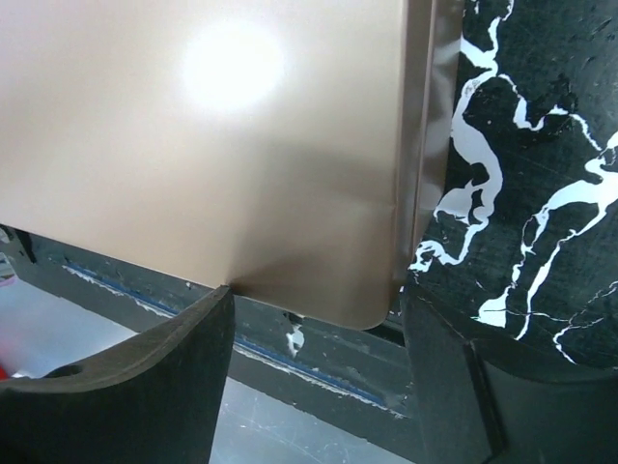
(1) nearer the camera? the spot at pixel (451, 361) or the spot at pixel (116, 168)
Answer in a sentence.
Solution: Of the spot at pixel (451, 361) and the spot at pixel (116, 168), the shallower in depth is the spot at pixel (451, 361).
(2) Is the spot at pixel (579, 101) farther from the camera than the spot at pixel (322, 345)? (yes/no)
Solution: no
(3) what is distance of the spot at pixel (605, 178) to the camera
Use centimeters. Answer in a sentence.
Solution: From the lens, the spot at pixel (605, 178) is about 14.4cm away.
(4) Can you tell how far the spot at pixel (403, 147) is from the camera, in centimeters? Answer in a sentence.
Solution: The spot at pixel (403, 147) lies at roughly 10.0cm from the camera.
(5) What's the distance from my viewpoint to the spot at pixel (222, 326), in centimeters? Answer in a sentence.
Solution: The range from the camera to the spot at pixel (222, 326) is 12.5cm.
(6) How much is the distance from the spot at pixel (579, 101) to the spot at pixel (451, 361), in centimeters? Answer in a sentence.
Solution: Going straight from the spot at pixel (579, 101) to the spot at pixel (451, 361) covers 10.4cm.
